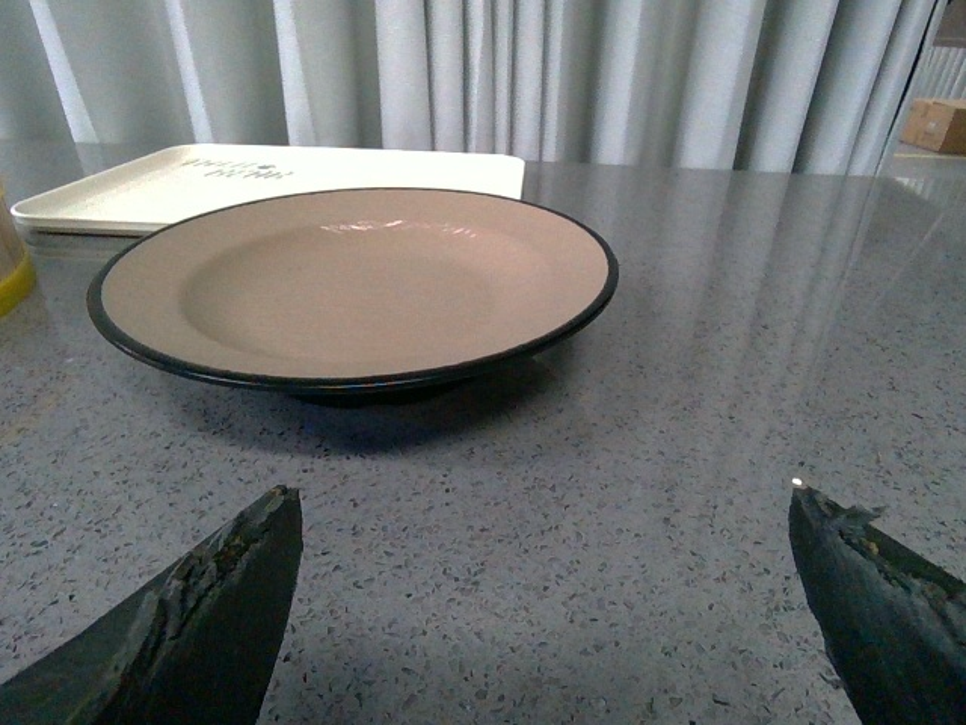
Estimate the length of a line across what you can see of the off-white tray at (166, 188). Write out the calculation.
Actual size ≈ 43.2 cm
Edges: (17, 204), (509, 157)
Size in pixels = sqrt((509 - 17)^2 + (204 - 157)^2) = 494 px
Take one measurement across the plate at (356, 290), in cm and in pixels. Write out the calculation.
Actual size ≈ 20.2 cm
Edges: (89, 292), (613, 292)
Size in pixels = 613 - 89 = 524 px
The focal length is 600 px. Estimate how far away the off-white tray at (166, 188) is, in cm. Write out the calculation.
Depth = focal length * actual size / size in pixels = 600 * 43.2 / 494 = 52.5 cm
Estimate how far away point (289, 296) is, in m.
0.300
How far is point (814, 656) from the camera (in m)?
0.155
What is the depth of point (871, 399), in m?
0.264
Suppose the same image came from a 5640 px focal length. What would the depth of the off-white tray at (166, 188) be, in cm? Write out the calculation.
Depth = focal length * actual size / size in pixels = 5640 * 43.2 / 494 = 493.2 cm
